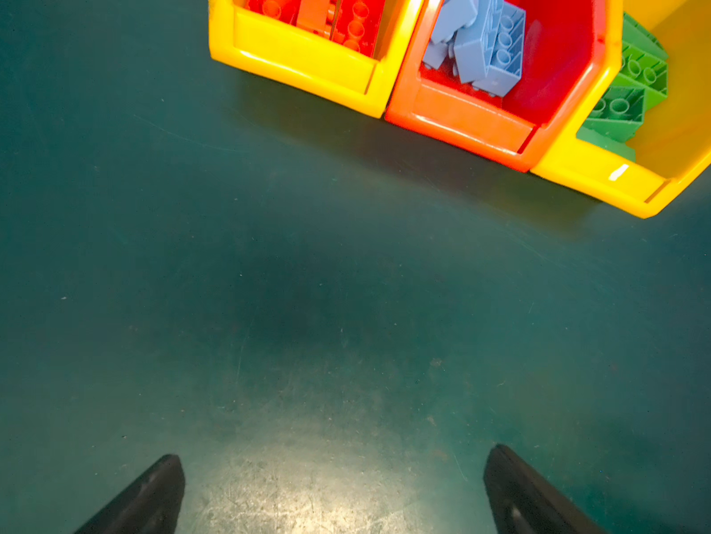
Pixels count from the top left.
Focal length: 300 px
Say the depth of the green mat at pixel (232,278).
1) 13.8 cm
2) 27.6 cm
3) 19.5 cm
3) 19.5 cm

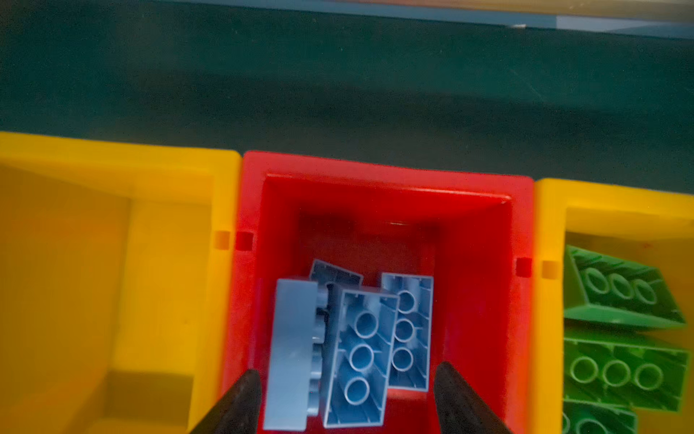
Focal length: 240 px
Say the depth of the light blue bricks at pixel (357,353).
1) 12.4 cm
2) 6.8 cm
1) 12.4 cm

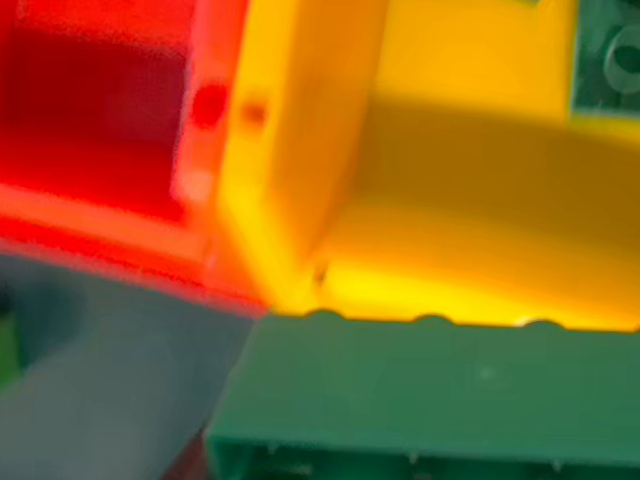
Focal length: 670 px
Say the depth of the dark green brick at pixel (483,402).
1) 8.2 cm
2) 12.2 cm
1) 8.2 cm

